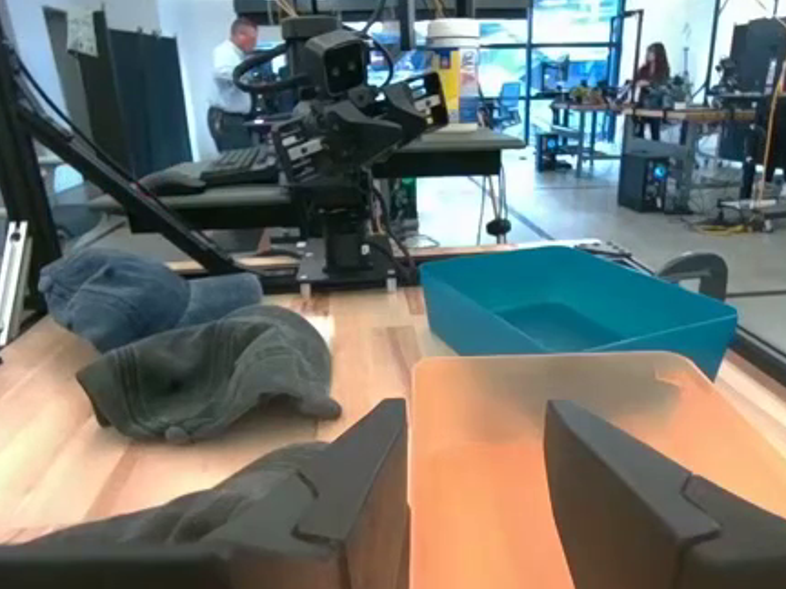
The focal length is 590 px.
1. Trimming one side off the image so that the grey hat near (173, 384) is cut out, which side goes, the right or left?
Left.
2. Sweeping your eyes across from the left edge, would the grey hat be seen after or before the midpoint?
Before.
